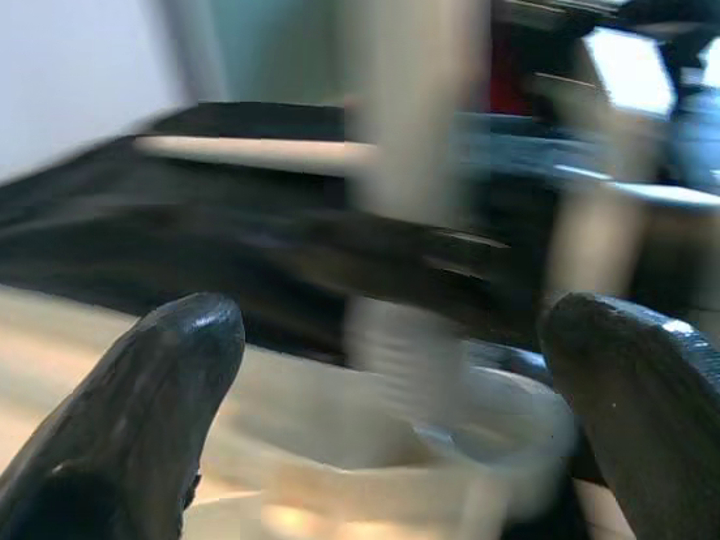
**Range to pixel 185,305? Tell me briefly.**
The range from the camera to pixel 185,305 is 8.3 cm.

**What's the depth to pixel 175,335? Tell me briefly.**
Pixel 175,335 sits 7.4 cm from the camera.

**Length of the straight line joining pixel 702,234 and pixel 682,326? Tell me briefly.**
As the crow flies, pixel 702,234 to pixel 682,326 is 5.3 cm.

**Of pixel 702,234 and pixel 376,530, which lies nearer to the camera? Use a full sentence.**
Of pixel 702,234 and pixel 376,530, the lower depth value goes to pixel 702,234.

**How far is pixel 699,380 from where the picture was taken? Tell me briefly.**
Pixel 699,380 has a depth from the camera of 6.6 cm.

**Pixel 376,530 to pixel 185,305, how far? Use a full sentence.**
Measured point to point, pixel 376,530 and pixel 185,305 are 13.8 cm apart.

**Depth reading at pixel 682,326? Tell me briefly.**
The camera depth at pixel 682,326 is 7.5 cm.

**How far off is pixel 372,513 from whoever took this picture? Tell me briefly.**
Pixel 372,513 sits 19.0 cm from the camera.

